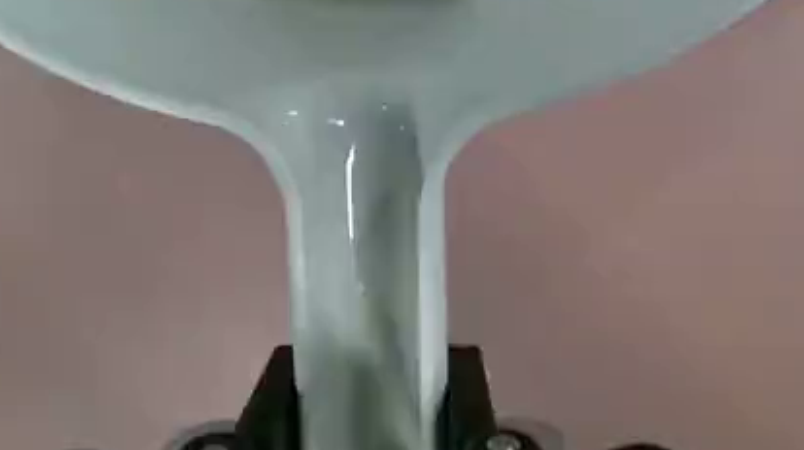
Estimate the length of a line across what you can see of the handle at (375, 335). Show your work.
Physical span ≈ 2.8 cm
Opposite edges: (293, 342), (446, 330)
Span in pixels = √((446 - 293)² + (342 - 330)²) = 153 px
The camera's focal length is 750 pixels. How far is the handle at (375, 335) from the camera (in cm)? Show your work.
Distance from the camera = focal length · physical span / span in pixels = 750 · 2.8 / 153 = 13.7 cm
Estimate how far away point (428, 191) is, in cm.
13.8
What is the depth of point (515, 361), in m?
0.479
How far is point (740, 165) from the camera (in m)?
0.430
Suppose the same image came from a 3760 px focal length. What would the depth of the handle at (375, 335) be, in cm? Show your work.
Distance from the camera = focal length · physical span / span in pixels = 3760 · 2.8 / 153 = 68.8 cm
